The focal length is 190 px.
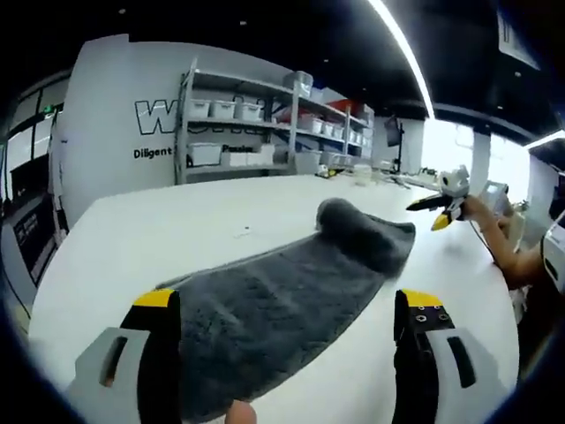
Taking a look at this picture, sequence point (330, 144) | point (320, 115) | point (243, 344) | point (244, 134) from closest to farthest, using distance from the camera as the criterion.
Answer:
point (243, 344) → point (244, 134) → point (320, 115) → point (330, 144)

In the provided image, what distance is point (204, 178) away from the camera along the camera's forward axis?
242.3 centimetres

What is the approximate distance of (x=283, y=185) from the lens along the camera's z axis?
90.2cm

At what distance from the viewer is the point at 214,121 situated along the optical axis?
5.903 ft

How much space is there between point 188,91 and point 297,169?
1.767 metres

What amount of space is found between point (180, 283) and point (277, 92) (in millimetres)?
2851

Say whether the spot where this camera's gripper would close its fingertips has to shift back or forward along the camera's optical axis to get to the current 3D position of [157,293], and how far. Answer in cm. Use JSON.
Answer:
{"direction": "back", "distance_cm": 4.0}

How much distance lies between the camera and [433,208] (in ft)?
1.299

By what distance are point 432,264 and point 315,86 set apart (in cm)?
438.5

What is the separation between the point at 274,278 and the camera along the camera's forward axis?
0.231 m

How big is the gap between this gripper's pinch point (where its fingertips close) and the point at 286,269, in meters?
0.131

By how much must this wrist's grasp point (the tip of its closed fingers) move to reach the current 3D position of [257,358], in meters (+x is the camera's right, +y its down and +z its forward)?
(-0.022, 0.073, -0.004)

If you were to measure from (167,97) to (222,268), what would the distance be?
2617 mm

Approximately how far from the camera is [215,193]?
0.689 meters

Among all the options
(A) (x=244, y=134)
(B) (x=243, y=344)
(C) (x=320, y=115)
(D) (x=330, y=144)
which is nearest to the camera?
(B) (x=243, y=344)

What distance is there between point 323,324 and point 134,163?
2.584 meters

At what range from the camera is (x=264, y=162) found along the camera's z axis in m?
2.603

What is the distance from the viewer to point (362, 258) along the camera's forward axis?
0.278m

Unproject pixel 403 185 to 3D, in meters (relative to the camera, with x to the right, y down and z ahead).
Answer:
(1.068, -0.234, 1.444)

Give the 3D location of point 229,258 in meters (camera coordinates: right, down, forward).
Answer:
(-0.093, 0.076, 0.289)

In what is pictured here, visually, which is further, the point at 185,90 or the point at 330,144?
the point at 330,144

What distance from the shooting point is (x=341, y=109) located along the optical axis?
4.288 metres

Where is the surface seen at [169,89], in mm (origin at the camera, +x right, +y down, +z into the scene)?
(-1539, -1605, 1706)

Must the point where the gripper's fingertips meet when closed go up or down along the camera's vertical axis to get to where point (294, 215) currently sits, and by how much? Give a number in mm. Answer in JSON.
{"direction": "up", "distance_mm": 39}

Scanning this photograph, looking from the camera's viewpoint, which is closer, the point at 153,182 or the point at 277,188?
the point at 277,188

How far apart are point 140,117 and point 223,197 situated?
2.169 m
